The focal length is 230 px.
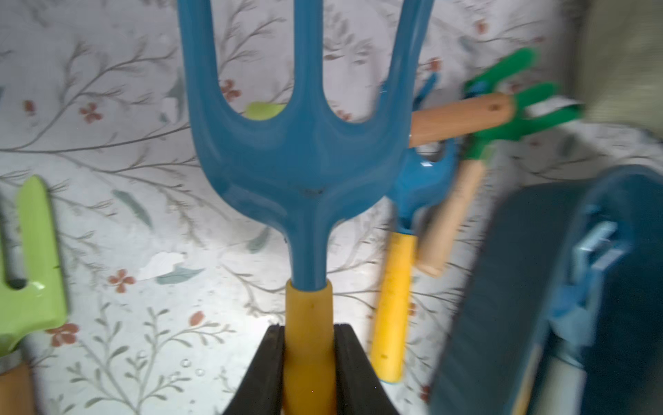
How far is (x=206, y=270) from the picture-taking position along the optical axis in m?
0.159

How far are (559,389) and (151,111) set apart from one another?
1.173 ft

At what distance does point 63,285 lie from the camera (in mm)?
145

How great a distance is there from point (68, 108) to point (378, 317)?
241 mm

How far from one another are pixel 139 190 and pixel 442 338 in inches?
9.82

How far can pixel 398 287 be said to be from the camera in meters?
0.164

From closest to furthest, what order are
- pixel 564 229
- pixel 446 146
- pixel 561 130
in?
1. pixel 564 229
2. pixel 446 146
3. pixel 561 130

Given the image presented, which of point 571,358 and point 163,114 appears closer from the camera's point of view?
point 163,114

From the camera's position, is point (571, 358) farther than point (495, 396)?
Yes

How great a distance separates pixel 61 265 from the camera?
0.476 ft

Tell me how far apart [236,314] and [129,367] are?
0.244 ft

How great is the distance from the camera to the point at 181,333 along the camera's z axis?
15.7cm

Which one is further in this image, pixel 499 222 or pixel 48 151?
pixel 499 222

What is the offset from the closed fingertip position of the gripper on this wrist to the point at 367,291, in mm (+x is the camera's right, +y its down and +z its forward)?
(40, 10, 82)

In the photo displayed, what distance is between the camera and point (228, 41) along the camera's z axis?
0.156 m

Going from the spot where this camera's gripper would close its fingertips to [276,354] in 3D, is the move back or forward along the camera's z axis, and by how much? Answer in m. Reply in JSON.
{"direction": "back", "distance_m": 0.021}

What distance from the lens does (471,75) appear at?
0.609 ft

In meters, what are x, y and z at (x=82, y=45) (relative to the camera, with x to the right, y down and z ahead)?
(-0.144, -0.093, 0.143)

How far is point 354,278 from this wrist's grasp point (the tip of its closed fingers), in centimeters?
8.5

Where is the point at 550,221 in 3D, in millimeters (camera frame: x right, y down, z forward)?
(153, 10, 151)

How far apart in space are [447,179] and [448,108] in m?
0.048

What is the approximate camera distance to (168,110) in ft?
0.498

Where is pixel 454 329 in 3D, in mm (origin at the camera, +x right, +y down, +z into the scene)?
(115, 95, 191)

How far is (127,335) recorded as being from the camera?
6.00 inches

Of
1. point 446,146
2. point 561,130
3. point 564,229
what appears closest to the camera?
point 564,229

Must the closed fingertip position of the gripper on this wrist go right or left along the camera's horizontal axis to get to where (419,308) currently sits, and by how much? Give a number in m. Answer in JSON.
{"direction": "right", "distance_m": 0.083}

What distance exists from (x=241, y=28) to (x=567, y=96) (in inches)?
10.75
